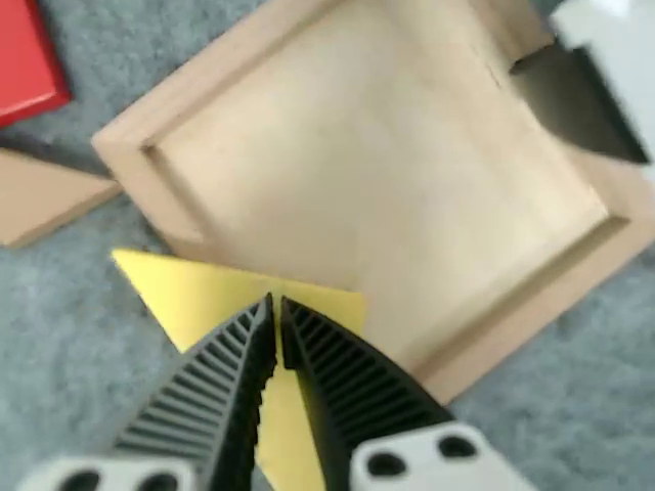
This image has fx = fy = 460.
**Question:** What's the z-distance of the spot at pixel (15, 254) from the camera? Roughly is fine.
**Answer:** 6 in.

**Question:** Distance of the tray located at (123, 142) from the lens? Roughly is fine.
**Answer:** 5 in.

**Question:** how far the spot at pixel (130, 45) from the tray located at (123, 142)
Roughly is fine.
**Answer:** 1 in.

**Question:** From the camera, how far is the spot at pixel (409, 86)? Roughly is fine.
**Answer:** 5 in.

**Question:** I'd like the distance from the camera to the spot at pixel (115, 326). Roughly is fine.
**Answer:** 6 in.

